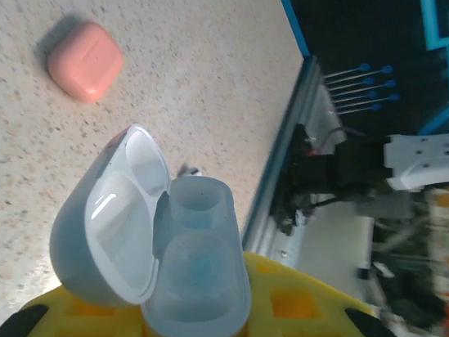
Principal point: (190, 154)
I need the 3D location of the lid in the camera's coordinate frame (x right, y down, z forward). What is it in cm?
(-1.4, 1.7, 5.0)
